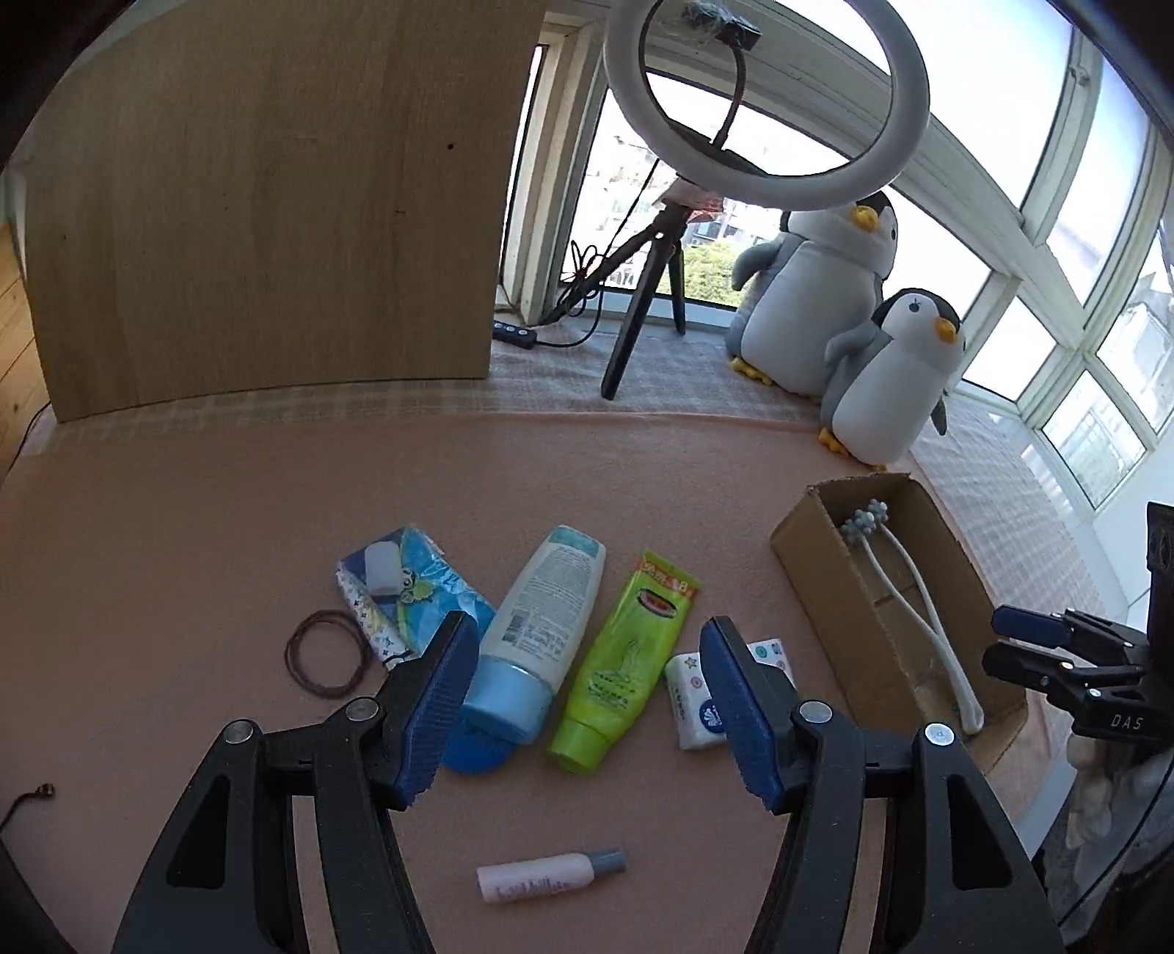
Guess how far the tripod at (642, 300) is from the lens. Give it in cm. Roughly 38.4 cm from the viewpoint.
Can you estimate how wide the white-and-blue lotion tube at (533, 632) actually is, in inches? roughly 1.8 in
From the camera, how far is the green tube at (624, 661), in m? That's 0.246 m.
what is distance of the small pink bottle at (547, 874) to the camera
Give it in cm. Looks like 15.8 cm.
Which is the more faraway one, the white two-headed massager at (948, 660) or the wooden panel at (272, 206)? The white two-headed massager, it's more distant.
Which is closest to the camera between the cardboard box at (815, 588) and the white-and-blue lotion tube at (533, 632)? The white-and-blue lotion tube, I think.
